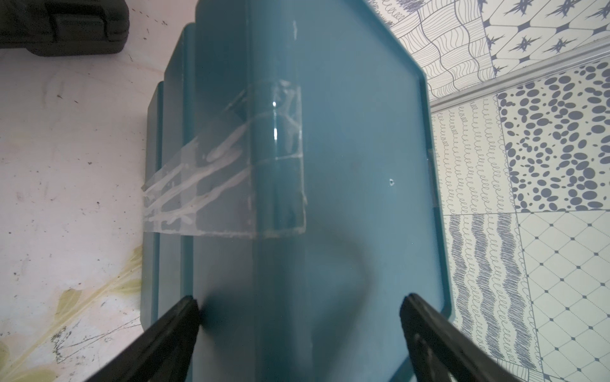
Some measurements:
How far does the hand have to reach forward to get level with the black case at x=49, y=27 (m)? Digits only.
0.130
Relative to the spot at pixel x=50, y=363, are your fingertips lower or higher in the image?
higher
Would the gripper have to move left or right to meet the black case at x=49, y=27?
left
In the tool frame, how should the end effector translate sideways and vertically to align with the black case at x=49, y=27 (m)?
left by 0.188; up by 0.115
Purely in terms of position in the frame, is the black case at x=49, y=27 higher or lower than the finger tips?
higher
